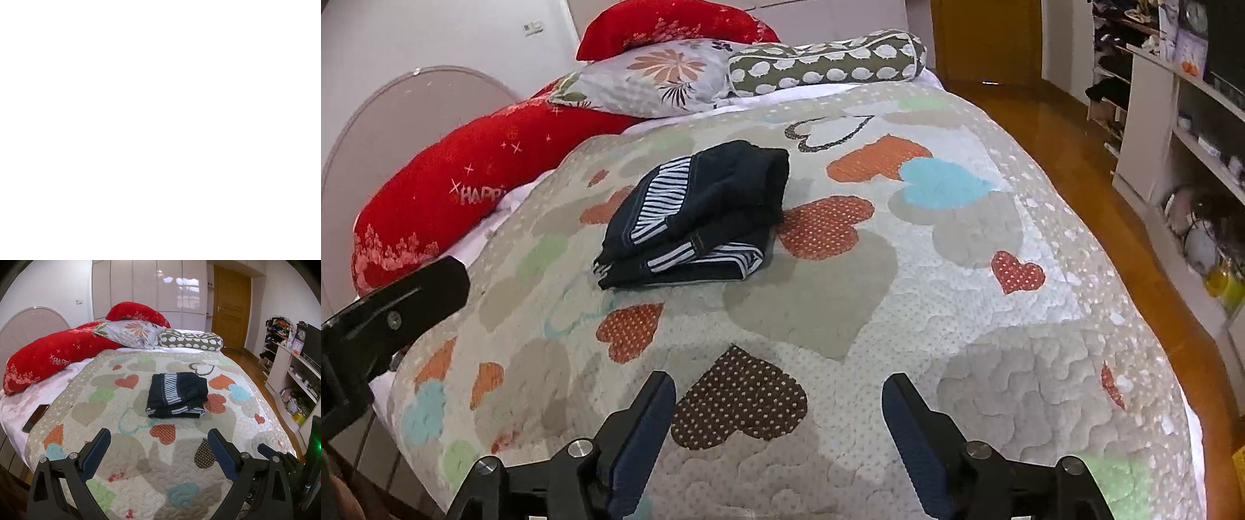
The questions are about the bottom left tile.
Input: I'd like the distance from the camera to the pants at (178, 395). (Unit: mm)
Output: About 297mm.
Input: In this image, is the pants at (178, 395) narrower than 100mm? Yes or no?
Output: No.
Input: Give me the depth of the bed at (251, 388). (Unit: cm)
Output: About 38.0cm.
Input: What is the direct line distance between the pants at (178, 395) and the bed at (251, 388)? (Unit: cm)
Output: About 32.1cm.
